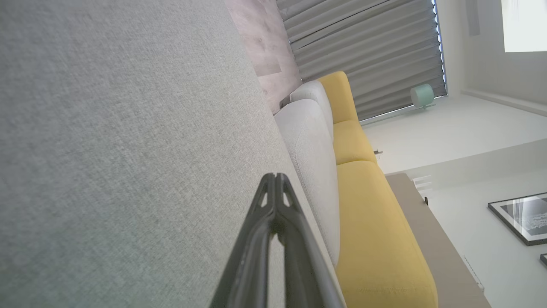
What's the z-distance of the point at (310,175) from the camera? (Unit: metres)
About 0.69 m
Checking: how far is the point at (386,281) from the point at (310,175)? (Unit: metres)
About 0.50 m
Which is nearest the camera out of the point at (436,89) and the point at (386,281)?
The point at (386,281)
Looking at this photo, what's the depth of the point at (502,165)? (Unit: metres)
About 1.64 m
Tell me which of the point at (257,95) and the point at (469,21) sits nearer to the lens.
The point at (257,95)
